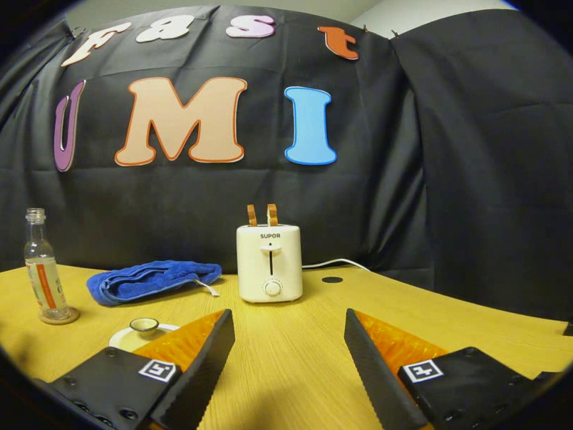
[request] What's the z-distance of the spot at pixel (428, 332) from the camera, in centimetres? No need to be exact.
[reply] Looks like 25 centimetres.
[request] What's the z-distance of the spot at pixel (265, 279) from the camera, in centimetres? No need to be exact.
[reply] Looks like 44 centimetres.
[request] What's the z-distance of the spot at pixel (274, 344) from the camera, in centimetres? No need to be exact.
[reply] Looks like 28 centimetres.
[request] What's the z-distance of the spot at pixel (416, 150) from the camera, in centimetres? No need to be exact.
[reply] Looks like 69 centimetres.
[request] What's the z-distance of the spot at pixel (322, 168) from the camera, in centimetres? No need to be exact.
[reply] Looks like 71 centimetres.
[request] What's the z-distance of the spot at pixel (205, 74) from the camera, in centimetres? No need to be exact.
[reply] Looks like 60 centimetres.
